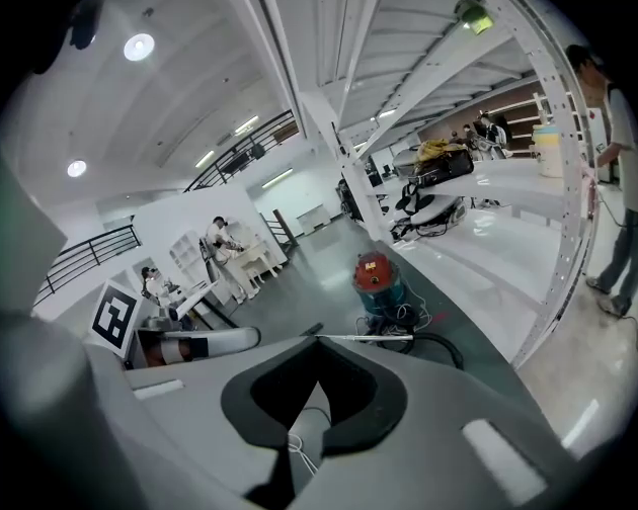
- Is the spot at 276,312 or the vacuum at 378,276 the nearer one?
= vacuum at 378,276
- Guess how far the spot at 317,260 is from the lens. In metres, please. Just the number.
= 2.72
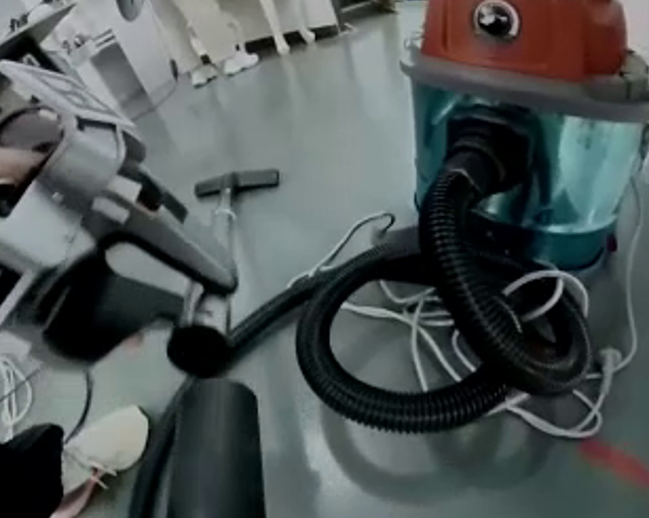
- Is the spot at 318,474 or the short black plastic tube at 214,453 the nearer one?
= short black plastic tube at 214,453
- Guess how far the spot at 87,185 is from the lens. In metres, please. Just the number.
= 0.12
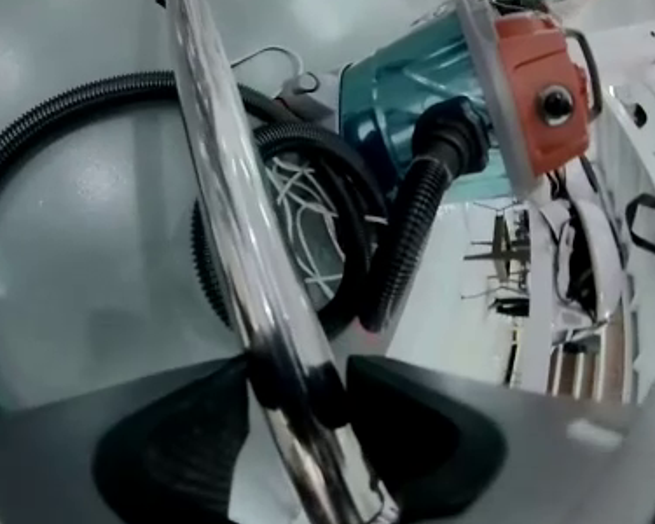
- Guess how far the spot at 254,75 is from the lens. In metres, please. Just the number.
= 0.38
